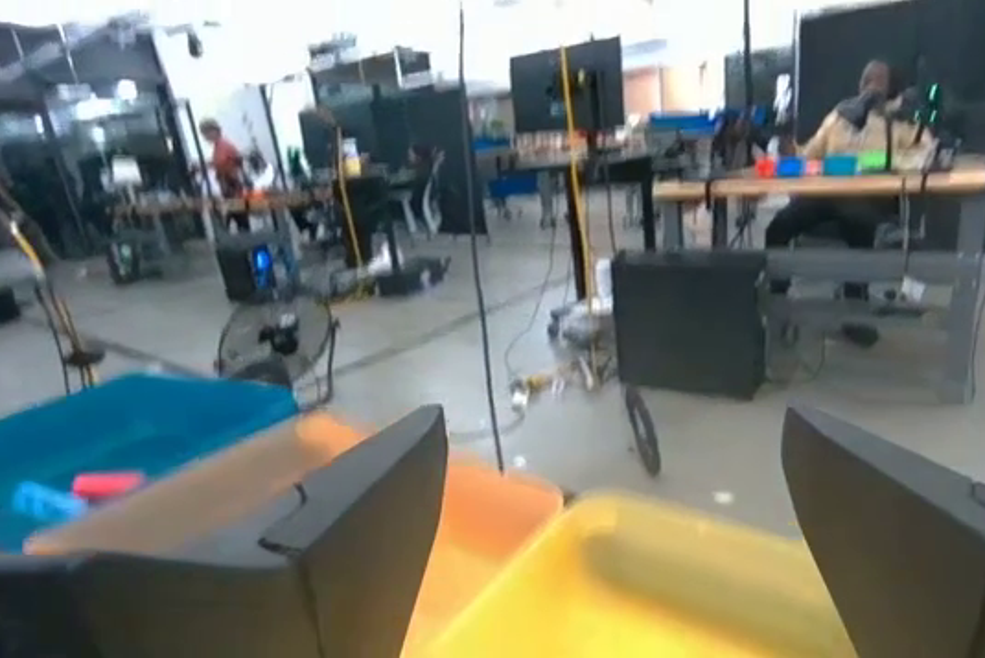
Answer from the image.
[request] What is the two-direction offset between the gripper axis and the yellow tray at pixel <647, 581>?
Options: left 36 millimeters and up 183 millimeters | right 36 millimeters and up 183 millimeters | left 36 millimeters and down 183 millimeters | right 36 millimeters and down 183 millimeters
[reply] right 36 millimeters and down 183 millimeters
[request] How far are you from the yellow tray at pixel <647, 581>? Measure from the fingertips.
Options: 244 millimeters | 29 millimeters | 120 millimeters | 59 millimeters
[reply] 244 millimeters
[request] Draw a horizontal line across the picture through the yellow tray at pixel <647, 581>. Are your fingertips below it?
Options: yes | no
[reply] no
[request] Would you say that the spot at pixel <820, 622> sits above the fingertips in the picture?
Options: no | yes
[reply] no
